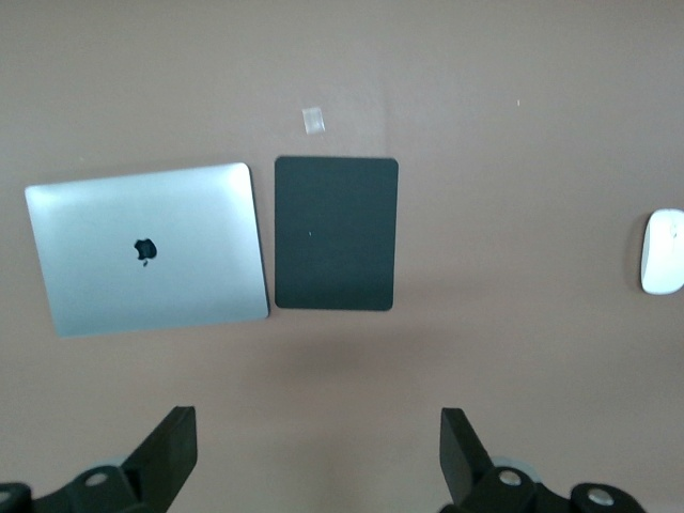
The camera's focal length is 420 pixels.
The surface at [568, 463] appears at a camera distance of 0.608 metres.
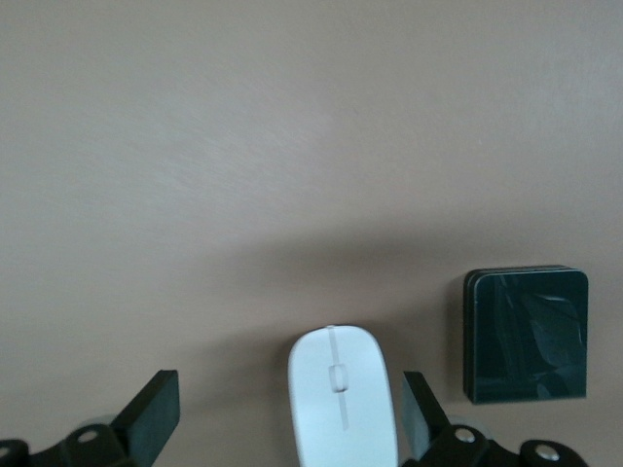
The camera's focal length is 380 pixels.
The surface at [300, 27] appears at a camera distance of 0.222 metres.
